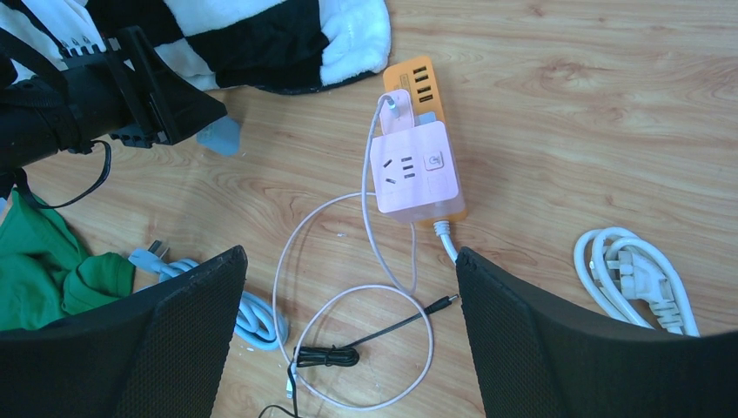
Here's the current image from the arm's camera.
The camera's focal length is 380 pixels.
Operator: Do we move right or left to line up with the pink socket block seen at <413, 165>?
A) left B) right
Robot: B
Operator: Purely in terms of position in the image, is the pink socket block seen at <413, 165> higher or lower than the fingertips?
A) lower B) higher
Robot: B
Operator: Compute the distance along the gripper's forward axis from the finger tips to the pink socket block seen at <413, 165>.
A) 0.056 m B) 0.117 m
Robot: B
